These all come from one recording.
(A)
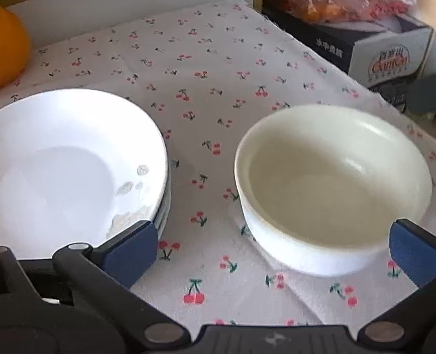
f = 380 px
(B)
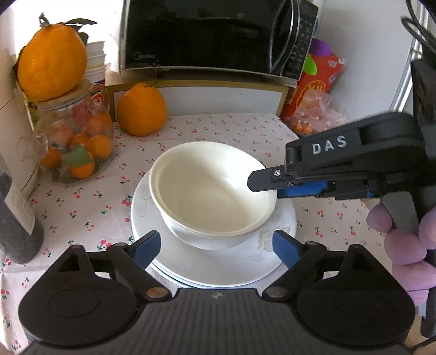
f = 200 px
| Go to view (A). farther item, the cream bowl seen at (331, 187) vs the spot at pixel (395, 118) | the spot at pixel (395, 118) |
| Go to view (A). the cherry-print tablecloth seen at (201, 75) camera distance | 38 centimeters |
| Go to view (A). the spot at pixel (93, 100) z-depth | 27 centimeters |
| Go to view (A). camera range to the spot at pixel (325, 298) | 21 centimeters |
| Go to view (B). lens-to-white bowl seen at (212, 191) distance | 20 centimeters |
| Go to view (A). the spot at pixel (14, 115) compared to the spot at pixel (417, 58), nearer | the spot at pixel (14, 115) |
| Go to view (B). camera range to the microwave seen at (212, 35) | 32 centimeters |
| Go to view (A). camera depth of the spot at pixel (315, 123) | 24 centimeters |
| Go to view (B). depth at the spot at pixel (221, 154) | 21 centimeters |
